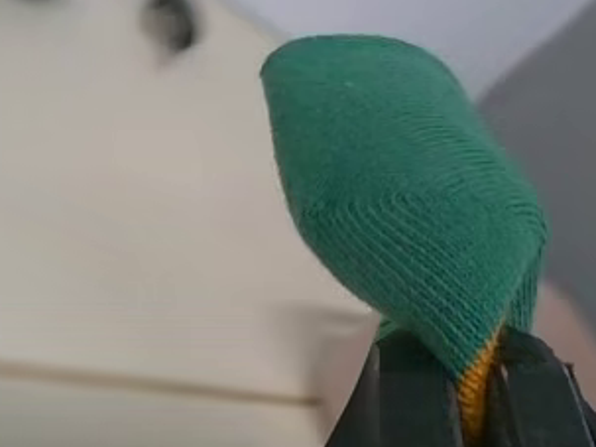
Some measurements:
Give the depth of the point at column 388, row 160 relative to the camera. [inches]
Relative to the camera, the point at column 388, row 160 sits at a depth of 3.7 inches.
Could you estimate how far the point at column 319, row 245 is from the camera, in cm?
Relative to the camera, the point at column 319, row 245 sits at a depth of 9.1 centimetres.
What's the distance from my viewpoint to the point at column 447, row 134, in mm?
From the lens, the point at column 447, row 134 is about 98 millimetres away.
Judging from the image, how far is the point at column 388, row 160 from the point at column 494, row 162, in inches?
As the crow flies, the point at column 388, row 160 to the point at column 494, row 162 is 0.6 inches.
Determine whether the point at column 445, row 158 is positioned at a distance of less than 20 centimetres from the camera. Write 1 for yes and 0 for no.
1
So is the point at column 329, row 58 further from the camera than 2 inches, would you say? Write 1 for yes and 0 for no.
1
